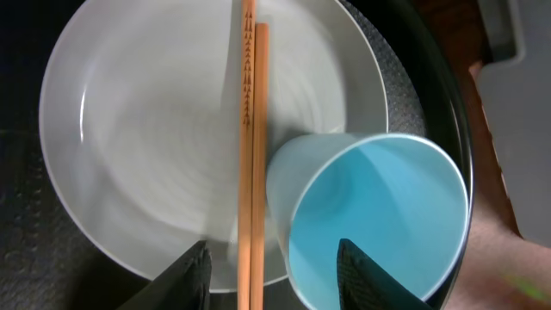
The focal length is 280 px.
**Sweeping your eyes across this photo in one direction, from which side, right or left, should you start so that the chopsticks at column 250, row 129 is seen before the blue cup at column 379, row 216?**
left

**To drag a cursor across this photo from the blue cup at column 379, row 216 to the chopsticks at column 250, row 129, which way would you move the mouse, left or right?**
left

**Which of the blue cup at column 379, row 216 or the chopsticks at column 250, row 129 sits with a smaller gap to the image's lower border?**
the blue cup

